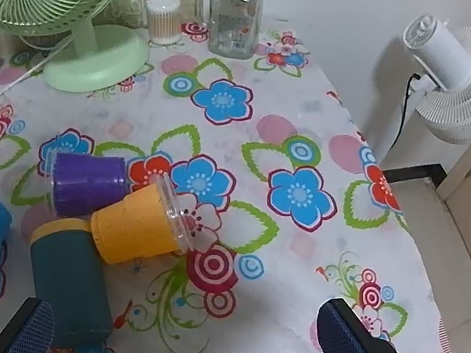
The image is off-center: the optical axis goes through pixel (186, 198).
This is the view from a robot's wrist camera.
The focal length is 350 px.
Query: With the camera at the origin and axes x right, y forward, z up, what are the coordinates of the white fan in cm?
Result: (57.6, 50.2, 22.8)
